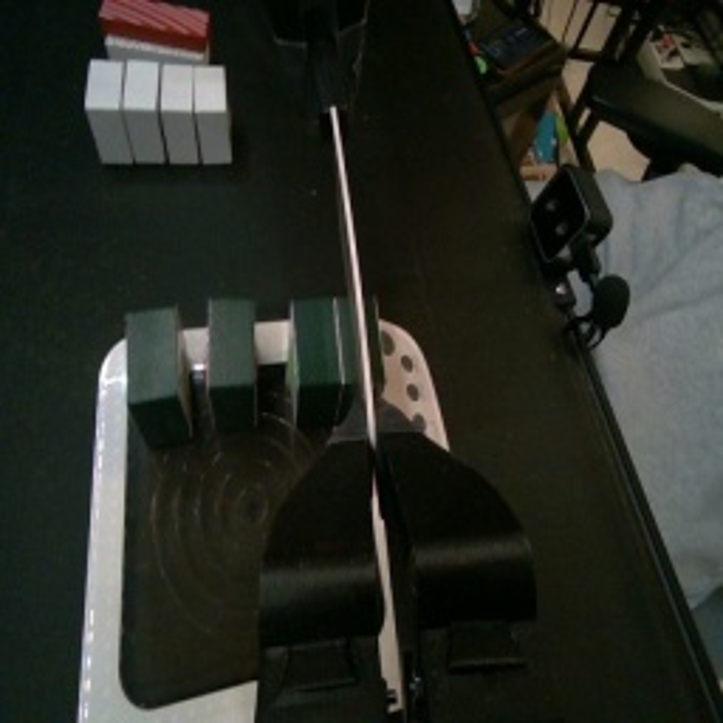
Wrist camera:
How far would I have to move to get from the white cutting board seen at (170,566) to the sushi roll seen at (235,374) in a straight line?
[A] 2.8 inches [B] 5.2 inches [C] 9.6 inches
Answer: [A]
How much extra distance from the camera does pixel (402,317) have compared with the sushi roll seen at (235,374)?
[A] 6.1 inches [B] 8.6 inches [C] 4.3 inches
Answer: [C]
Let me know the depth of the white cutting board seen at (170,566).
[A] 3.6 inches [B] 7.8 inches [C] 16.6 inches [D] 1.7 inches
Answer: [B]
